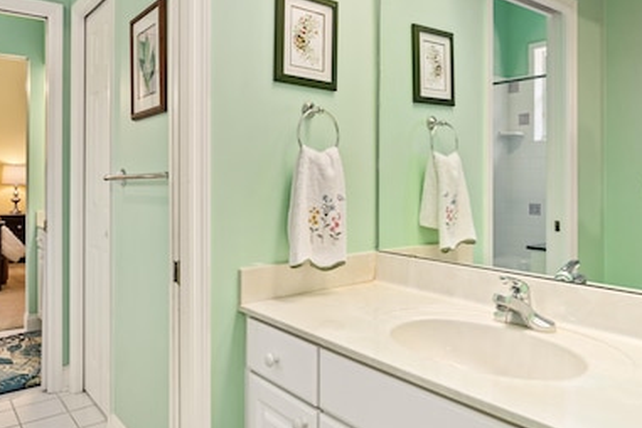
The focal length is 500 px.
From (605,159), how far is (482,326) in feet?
1.80

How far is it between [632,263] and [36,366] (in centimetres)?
340

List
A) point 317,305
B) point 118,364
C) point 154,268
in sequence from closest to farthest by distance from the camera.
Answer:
1. point 317,305
2. point 154,268
3. point 118,364

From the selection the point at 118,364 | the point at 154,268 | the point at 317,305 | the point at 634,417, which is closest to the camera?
the point at 634,417

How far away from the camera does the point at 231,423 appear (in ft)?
5.13

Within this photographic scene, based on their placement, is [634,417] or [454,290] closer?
[634,417]

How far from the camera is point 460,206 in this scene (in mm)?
1730

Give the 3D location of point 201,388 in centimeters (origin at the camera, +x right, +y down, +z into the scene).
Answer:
(-35, 51, 150)

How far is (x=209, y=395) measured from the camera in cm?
151

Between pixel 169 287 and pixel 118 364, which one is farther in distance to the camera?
pixel 118 364

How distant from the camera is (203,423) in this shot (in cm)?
150

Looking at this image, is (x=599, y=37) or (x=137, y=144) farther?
(x=137, y=144)

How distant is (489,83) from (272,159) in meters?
0.74

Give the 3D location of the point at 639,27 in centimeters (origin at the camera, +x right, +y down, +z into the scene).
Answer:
(80, -47, 123)

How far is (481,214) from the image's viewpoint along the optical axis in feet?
5.44

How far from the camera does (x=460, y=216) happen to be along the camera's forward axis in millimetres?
1725

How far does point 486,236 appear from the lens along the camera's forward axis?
163 centimetres

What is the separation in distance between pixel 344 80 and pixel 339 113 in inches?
4.9

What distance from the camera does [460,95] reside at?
1.70 m

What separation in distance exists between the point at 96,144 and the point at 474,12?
78.1 inches

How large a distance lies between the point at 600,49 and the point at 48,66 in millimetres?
2682

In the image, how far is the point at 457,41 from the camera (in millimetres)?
1695

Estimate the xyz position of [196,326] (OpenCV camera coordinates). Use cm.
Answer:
(-37, 32, 148)
